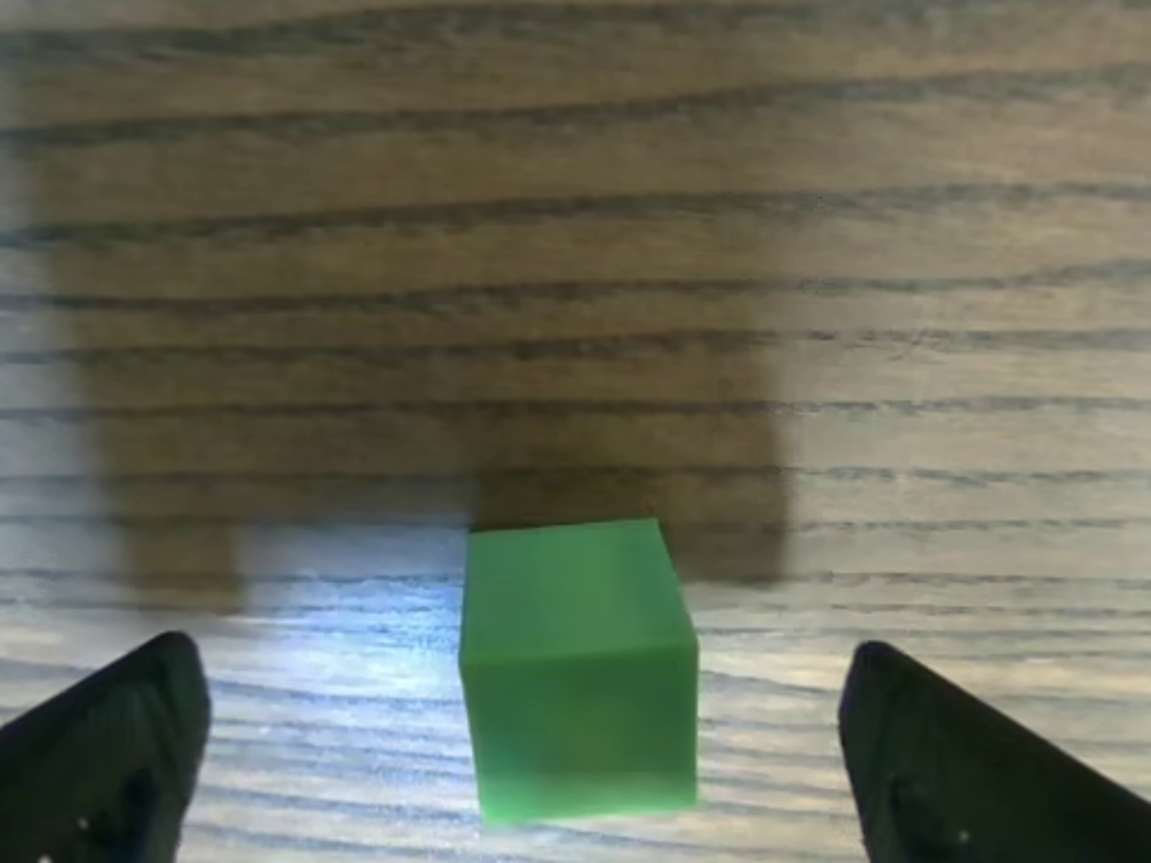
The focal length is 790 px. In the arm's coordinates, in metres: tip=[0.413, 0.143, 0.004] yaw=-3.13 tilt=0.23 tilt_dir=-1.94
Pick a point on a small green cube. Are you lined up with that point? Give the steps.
Small green cube: at (579, 667)
Going straight down, the gripper lands at: (527, 672)
Gap right in the image ≈ 0.006 m
Gap up in the image ≈ 0.007 m
Image right, in the arm's axes = (cos(yaw), sin(yaw)) = (cos(-3.13), sin(-3.13)) = (-1.000, -0.012)
Image up, in the arm's axes = (-sin(yaw), cos(yaw)) = (0.012, -1.000)
Move = gap right * image right + gap up * image up = 0.006 * (-1.000, -0.012) + 0.007 * (0.012, -1.000) = (-0.006, -0.007) m
Goal = tip + move = (0.413, 0.143) + (-0.006, -0.007) = (0.407, 0.136) m
Distance to move = sqrt((-0.006)^2 + (-0.007)^2) = 0.009 m
Lined up (within 0.02 m)? 0.009 < 0.02, so yes
